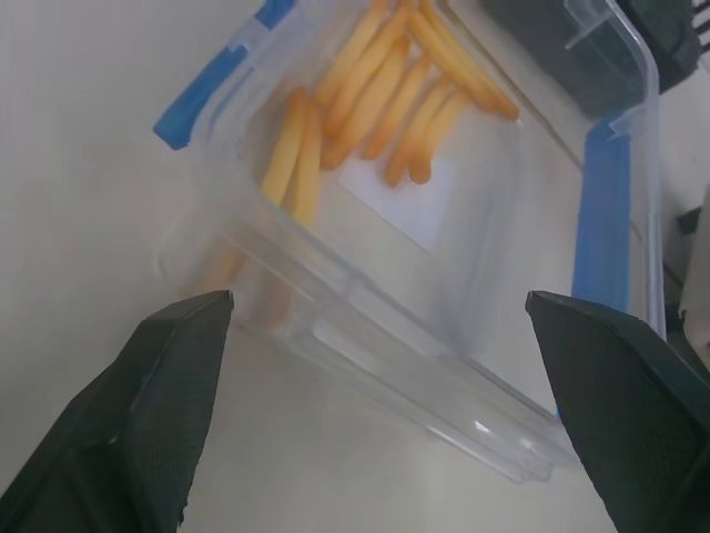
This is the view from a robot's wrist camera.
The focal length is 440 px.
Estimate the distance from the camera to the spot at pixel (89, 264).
4.3 inches.
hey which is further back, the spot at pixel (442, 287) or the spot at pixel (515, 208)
Looks like the spot at pixel (515, 208).
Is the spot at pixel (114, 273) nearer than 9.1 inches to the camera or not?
Yes.
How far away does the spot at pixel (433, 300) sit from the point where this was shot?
Approximately 6.5 inches.
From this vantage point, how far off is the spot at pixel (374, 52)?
Looks like 6.7 inches.
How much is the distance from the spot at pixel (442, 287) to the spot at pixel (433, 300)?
Approximately 0.3 inches.
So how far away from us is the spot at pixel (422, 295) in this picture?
Estimated at 6.4 inches.
